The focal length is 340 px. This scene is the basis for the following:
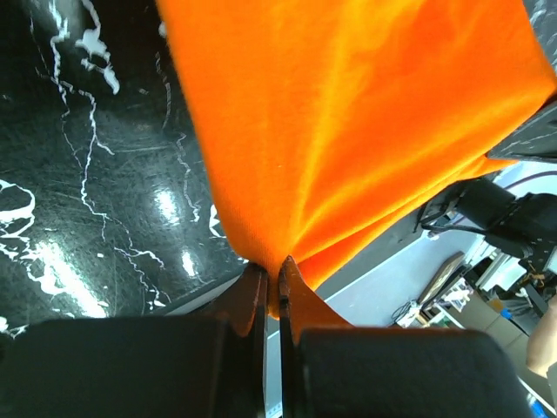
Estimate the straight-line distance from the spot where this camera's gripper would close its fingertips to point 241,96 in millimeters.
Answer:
72

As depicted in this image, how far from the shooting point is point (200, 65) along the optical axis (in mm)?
142

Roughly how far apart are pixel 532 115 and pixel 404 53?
92 mm

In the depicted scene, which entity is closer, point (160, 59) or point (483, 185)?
point (160, 59)

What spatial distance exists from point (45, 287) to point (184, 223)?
8.7 cm

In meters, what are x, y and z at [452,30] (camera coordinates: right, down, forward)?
(0.107, -0.113, 0.207)

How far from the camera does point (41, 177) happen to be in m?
0.156

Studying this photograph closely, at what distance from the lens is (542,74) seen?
20.6 centimetres

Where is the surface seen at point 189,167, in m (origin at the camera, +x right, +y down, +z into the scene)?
(-0.054, -0.026, 0.201)

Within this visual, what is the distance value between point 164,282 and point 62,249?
0.081 meters

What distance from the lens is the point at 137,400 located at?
0.098 ft

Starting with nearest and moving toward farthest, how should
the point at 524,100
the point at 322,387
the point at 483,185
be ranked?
the point at 322,387
the point at 524,100
the point at 483,185

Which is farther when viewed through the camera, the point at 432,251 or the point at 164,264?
the point at 432,251

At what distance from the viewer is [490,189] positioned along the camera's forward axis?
0.470 metres

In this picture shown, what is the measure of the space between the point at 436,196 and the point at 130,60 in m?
0.411

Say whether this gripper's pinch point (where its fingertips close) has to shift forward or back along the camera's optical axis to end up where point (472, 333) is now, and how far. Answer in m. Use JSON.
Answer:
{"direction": "back", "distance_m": 0.115}

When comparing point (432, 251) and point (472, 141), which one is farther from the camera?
point (432, 251)

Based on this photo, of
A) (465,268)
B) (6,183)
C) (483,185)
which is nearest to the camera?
(6,183)

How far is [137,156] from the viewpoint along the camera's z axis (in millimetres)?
178

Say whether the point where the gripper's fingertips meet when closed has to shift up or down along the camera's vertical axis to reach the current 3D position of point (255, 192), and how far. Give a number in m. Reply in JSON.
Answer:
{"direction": "up", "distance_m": 0.028}

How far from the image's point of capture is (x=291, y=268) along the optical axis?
118 millimetres

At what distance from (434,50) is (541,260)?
0.349 metres

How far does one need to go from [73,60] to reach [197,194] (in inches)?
3.98

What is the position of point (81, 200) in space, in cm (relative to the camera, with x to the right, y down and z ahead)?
(-10.3, -0.6, 17.4)

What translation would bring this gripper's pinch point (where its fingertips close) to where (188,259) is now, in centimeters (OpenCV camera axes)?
(-6.6, 1.6, 10.4)

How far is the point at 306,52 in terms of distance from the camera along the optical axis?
6.49 inches

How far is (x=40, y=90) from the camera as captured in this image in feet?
0.444
